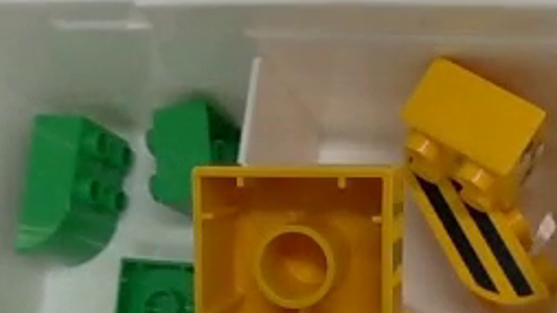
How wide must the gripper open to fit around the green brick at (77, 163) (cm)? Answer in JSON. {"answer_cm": 3.4}
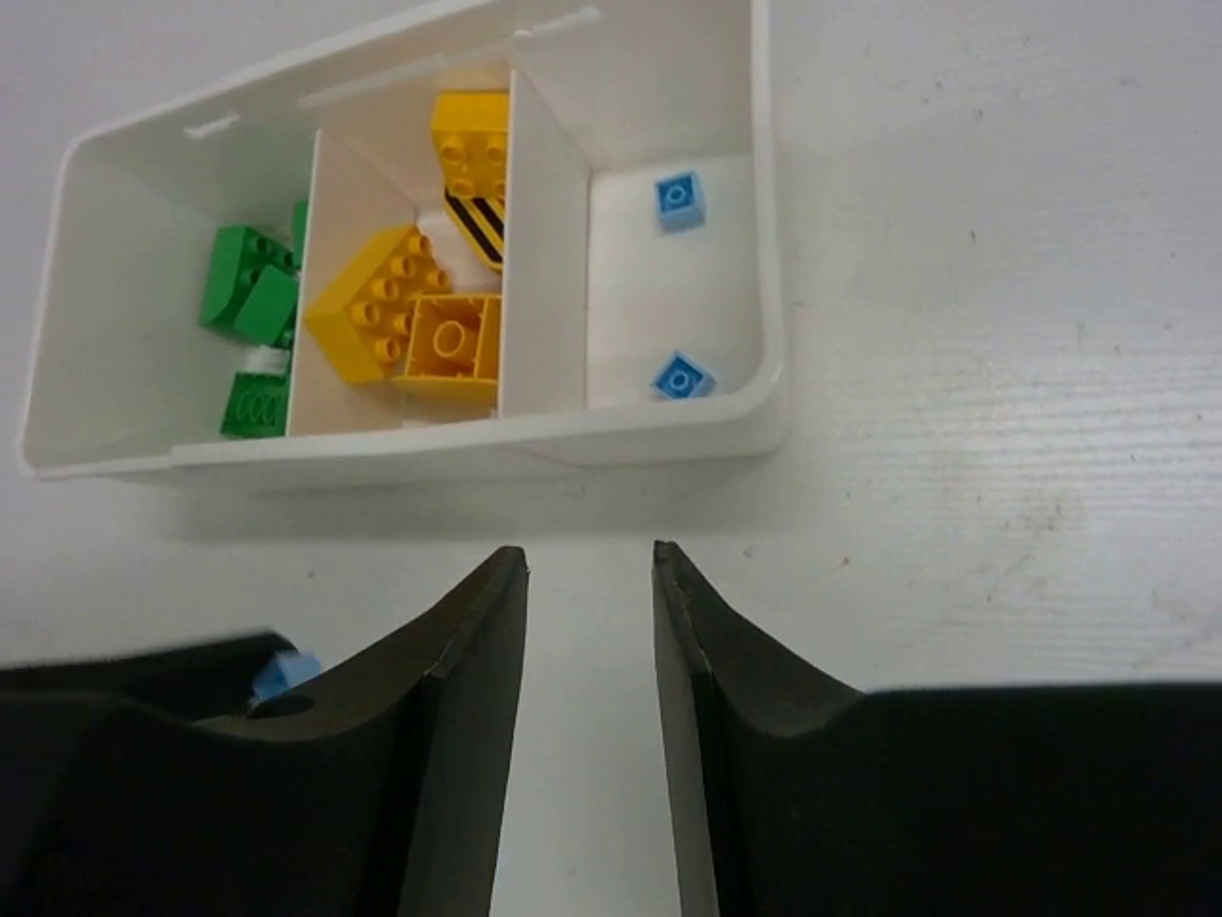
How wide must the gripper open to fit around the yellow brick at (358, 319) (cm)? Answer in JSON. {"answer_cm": 3.2}
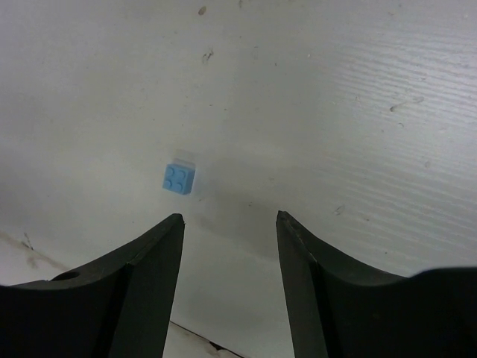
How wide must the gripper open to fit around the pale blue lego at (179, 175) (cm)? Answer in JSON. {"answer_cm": 1.8}
